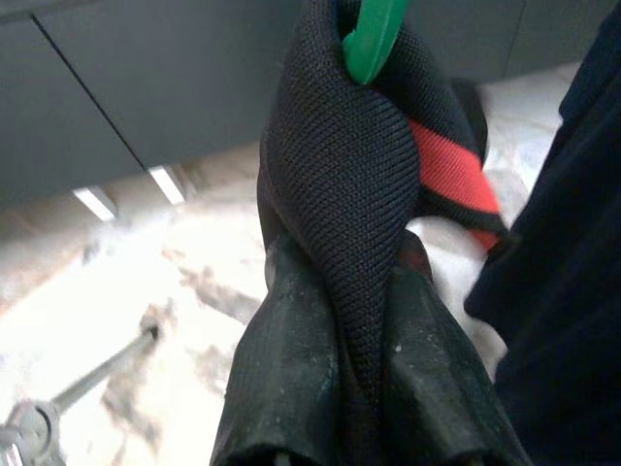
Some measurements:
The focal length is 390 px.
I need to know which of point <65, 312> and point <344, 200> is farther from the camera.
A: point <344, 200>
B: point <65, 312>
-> B: point <65, 312>
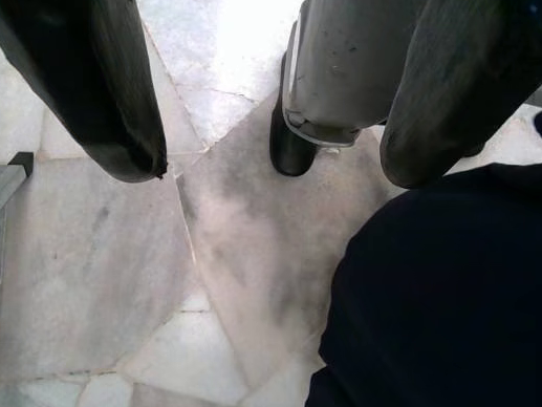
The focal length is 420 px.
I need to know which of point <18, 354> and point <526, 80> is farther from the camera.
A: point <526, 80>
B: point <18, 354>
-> B: point <18, 354>
